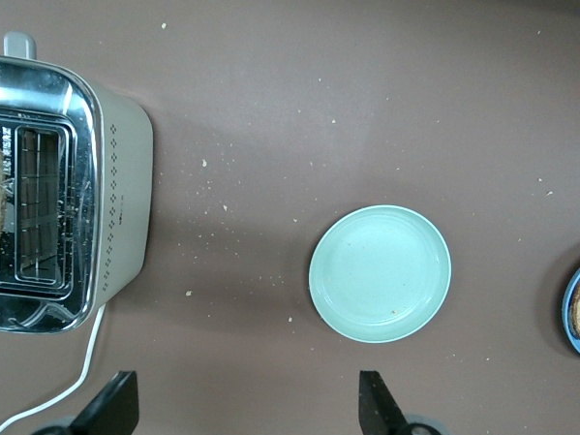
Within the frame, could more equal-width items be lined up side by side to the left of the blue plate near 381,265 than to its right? yes
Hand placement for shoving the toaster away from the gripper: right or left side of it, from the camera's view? right
